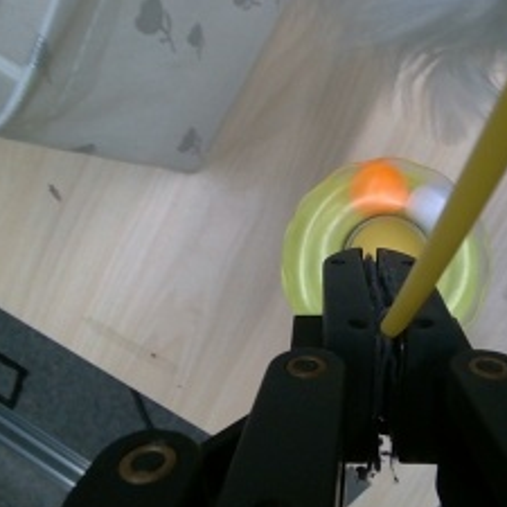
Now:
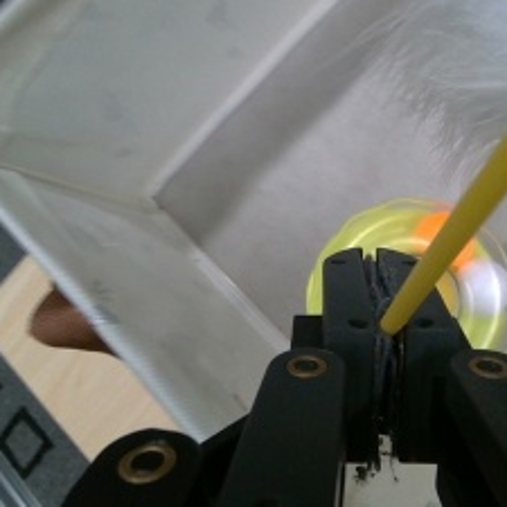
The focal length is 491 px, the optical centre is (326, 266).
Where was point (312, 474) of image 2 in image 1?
on the gripper
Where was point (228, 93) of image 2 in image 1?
out of view
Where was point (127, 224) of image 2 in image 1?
out of view
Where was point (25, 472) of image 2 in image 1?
[12, 402]
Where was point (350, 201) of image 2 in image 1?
out of view
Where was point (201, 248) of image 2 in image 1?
out of view
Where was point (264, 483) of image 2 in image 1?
on the gripper
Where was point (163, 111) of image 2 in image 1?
out of view
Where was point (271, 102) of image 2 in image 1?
out of view
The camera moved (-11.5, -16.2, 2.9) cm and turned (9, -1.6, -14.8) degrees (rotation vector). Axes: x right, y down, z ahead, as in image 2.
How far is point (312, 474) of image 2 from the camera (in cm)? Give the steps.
Same point in image 1: it moves with the camera, so can't triangulate
Depth ≈ 5.4 cm
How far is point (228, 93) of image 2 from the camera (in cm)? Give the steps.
Same point in image 1: out of view, so can't triangulate
Depth ≈ 38.0 cm
